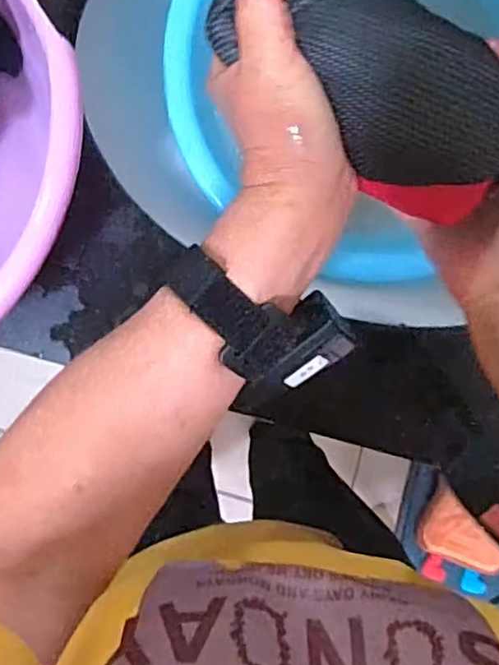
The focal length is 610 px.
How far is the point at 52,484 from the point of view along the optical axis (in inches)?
9.84

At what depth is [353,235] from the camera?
0.49 metres

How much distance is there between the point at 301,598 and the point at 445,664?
0.06m

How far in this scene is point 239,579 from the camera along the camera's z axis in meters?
0.26

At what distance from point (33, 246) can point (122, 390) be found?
0.454 ft

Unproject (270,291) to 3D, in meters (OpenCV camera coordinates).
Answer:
(0.009, -0.019, 0.267)

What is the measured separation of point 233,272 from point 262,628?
13.2 cm

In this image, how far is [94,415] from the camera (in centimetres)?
25.7

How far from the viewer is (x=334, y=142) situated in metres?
0.26

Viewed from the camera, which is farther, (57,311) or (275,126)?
(57,311)

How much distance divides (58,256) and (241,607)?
0.963 ft

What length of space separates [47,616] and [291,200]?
0.19 m

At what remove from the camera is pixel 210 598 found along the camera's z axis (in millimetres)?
253

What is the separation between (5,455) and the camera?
257 mm

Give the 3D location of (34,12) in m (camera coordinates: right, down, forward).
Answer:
(-0.126, -0.188, 0.333)

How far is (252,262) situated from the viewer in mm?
261

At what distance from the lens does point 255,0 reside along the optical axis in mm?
246

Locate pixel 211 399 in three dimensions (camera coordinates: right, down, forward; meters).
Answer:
(-0.017, 0.027, 0.275)

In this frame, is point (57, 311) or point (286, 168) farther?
point (57, 311)

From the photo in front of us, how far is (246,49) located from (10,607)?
24.2cm
